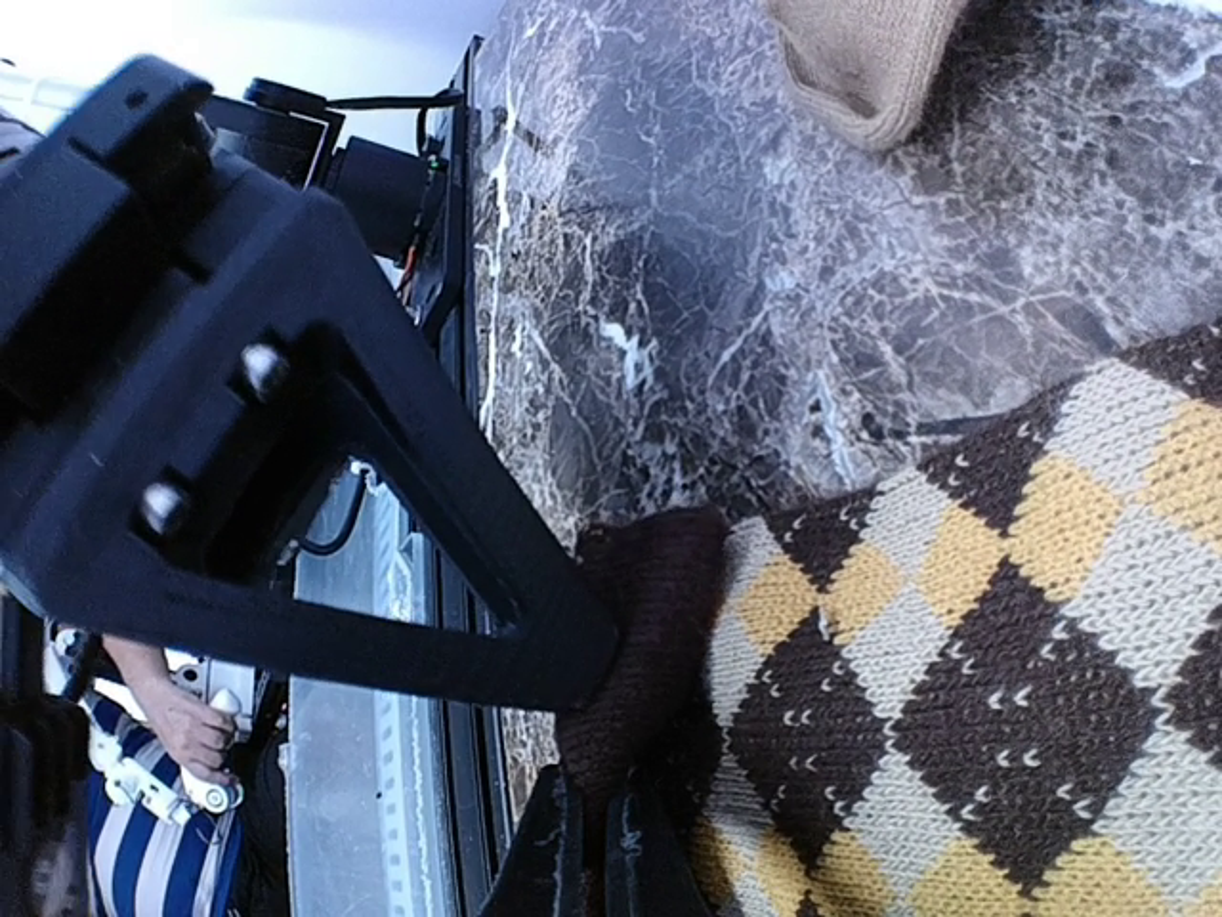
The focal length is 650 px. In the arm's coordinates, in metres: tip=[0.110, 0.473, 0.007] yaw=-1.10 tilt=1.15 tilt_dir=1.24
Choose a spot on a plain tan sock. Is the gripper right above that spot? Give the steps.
Plain tan sock: at (863, 58)
Where the gripper would land: (684, 777)
Gap right in the image ≈ 0.062 m
Gap up in the image ≈ 0.095 m
Image right, in the arm's axes = (cos(yaw), sin(yaw)) = (cos(-1.10), sin(-1.10)) = (0.454, -0.891)
Image up, in the arm's axes = (-sin(yaw), cos(yaw)) = (0.891, 0.454)
Move = gap right × image right + gap up × image up = 0.062 × (0.454, -0.891) + 0.095 × (0.891, 0.454) = (0.113, -0.012) m
Target = tip + move = (0.110, 0.473) + (0.113, -0.012) = (0.223, 0.461) m
Distance to move = √(0.113² + (-0.012)²) = 0.114 m
Lined up (within 0.02 m)? 0.114 ≥ 0.02, so no
